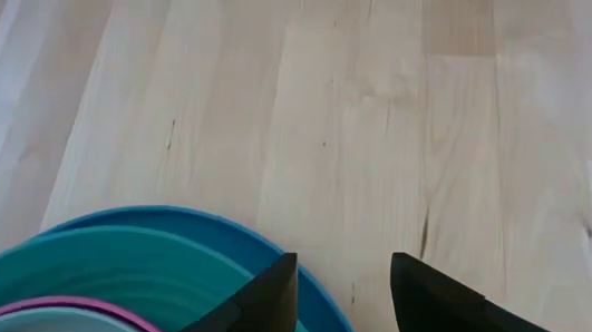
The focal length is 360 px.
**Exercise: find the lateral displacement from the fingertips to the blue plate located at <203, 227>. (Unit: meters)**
left by 0.071

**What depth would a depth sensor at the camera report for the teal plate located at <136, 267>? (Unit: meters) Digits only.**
0.192

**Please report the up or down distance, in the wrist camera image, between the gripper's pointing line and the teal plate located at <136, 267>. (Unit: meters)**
down by 0.042

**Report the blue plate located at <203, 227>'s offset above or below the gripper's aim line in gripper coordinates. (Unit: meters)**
down by 0.028

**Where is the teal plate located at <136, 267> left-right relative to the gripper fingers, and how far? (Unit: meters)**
left by 0.103

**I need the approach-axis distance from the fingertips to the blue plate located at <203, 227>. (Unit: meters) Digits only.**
0.093

